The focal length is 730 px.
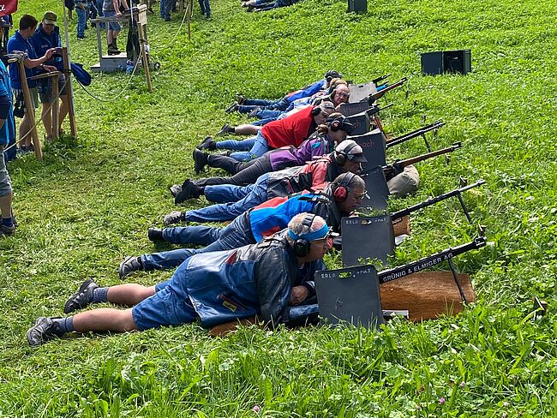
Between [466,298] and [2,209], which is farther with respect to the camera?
[2,209]

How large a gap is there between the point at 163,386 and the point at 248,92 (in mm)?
11756

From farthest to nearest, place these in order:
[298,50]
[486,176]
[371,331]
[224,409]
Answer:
[298,50] → [486,176] → [371,331] → [224,409]

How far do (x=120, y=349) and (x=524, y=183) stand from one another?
4660 mm

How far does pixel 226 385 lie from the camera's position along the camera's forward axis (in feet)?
14.7

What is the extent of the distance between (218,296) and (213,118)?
8819mm

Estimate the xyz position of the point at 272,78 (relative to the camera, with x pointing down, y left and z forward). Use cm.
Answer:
(-294, 14, 1633)

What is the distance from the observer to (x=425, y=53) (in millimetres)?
14680

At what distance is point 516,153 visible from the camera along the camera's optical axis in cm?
870

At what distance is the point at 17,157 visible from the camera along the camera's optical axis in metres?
11.5

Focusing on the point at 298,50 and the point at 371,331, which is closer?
the point at 371,331

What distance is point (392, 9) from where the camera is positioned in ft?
68.9

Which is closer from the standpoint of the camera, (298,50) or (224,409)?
(224,409)

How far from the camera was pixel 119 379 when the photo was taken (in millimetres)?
4574

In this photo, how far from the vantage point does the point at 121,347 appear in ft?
18.2

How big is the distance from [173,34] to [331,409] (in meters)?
20.0

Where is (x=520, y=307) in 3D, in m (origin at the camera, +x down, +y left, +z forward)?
(0.72, -1.76, 5.30)

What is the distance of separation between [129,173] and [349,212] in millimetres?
4940

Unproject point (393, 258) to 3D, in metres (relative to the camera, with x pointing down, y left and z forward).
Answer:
(0.44, -1.04, 6.55)

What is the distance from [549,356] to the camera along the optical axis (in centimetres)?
452

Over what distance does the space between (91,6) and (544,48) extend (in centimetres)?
1626

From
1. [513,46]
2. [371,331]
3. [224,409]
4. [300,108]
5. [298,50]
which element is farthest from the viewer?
[298,50]

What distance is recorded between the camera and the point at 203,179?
31.4 ft
